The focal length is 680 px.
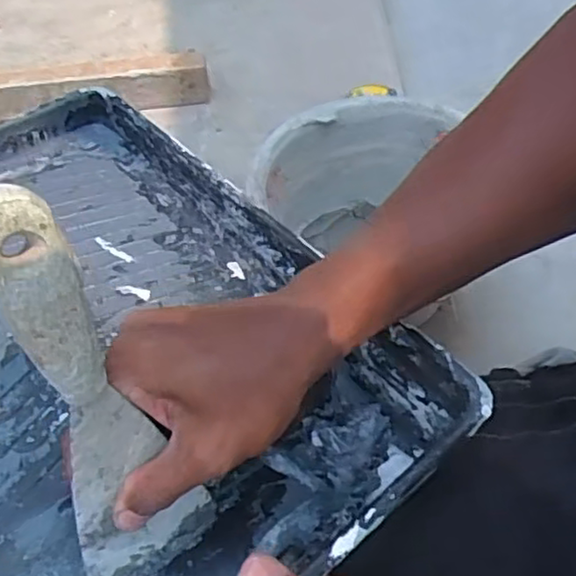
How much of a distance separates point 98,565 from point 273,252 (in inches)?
7.65

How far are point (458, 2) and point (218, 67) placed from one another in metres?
0.407

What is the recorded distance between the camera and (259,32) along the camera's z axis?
105.9cm

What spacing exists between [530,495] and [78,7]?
3.310ft

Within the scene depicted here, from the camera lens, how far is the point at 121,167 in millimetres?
479

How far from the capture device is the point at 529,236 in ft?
1.041

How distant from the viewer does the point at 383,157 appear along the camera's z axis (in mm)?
741

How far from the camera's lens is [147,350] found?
0.945ft

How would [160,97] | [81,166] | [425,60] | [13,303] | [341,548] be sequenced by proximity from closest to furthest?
[13,303], [341,548], [81,166], [160,97], [425,60]

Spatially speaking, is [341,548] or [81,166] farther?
[81,166]

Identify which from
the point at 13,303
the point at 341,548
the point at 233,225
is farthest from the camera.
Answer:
the point at 233,225

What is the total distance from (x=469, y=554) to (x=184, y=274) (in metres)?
0.225

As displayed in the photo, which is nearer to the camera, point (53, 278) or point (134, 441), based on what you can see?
point (53, 278)

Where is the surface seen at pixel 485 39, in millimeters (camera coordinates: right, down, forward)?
(298, -376, 1044)

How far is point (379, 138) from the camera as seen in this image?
2.399 feet

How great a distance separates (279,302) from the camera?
301 mm

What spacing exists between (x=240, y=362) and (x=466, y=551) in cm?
16.2

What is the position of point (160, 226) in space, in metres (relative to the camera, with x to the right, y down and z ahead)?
(-0.084, -0.040, 0.447)

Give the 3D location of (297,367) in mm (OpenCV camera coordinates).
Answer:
(4, 34, 292)

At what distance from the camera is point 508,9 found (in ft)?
3.540

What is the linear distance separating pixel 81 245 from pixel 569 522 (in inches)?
12.47

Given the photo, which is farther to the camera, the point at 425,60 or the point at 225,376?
the point at 425,60

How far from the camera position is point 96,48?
100.7 centimetres
